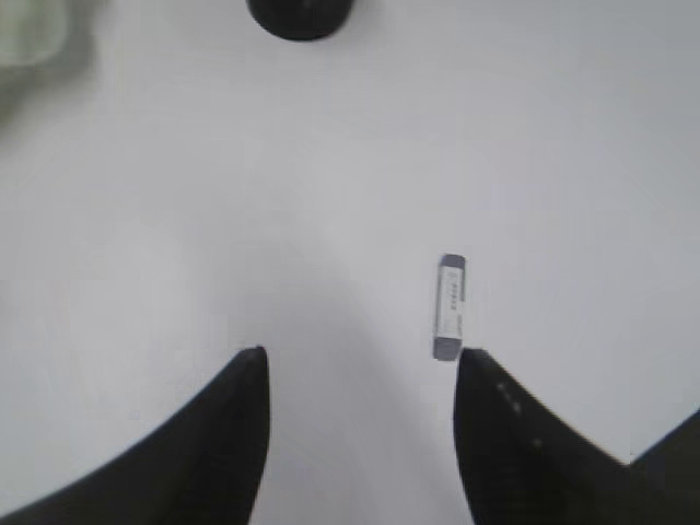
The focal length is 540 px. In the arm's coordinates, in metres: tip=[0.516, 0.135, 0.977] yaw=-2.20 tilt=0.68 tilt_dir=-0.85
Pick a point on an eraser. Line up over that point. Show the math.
Eraser: at (448, 307)
Spot straight below the gripper: (297, 396)
Error right in the picture ≈ 0.087 m
Error up in the picture ≈ 0.051 m
Picture right, in the arm's axes = (cos(yaw), sin(yaw)) = (cos(-2.20), sin(-2.20)) = (-0.589, -0.808)
Picture up, in the arm's axes = (-sin(yaw), cos(yaw)) = (0.808, -0.589)
Move = error right * picture right + error up * picture up = 0.087 * (-0.589, -0.808) + 0.051 * (0.808, -0.589) = (-0.010, -0.100) m
Target = tip + move = (0.516, 0.135) + (-0.010, -0.100) = (0.506, 0.035) m
Distance to move = sqrt((-0.010)^2 + (-0.100)^2) = 0.100 m
Already lined up (within 0.02 m)? 0.100 >= 0.02, so no
